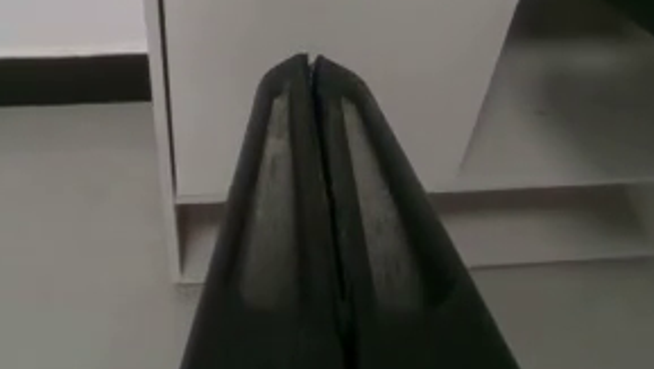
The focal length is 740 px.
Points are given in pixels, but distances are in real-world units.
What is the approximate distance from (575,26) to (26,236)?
20.69 inches

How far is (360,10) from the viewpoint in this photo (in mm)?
419

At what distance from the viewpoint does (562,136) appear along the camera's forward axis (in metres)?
0.615

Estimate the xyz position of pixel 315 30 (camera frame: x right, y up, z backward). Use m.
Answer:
(-0.008, 0.090, -0.424)

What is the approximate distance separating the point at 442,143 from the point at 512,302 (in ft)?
0.651

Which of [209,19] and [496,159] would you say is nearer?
[209,19]

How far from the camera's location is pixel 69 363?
56.5 cm

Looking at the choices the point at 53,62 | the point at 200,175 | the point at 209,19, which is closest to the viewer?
the point at 209,19

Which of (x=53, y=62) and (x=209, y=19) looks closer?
(x=209, y=19)

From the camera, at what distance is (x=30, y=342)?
1.869 ft

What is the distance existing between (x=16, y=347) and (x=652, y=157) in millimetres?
526

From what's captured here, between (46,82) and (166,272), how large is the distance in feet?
0.717

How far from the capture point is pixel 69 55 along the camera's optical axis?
2.148 ft

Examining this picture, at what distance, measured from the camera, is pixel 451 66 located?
1.543ft

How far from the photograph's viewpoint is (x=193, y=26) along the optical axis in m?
0.402

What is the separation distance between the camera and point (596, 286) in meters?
0.679

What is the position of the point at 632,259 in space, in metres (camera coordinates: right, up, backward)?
(0.272, -0.065, -0.699)

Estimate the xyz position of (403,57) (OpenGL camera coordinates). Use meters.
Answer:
(0.046, 0.079, -0.456)

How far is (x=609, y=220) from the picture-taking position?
2.314 ft

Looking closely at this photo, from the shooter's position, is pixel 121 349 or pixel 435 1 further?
pixel 121 349

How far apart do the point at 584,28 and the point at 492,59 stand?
255mm

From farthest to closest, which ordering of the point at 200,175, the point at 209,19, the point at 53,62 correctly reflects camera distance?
the point at 53,62 → the point at 200,175 → the point at 209,19

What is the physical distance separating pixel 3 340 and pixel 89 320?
68mm
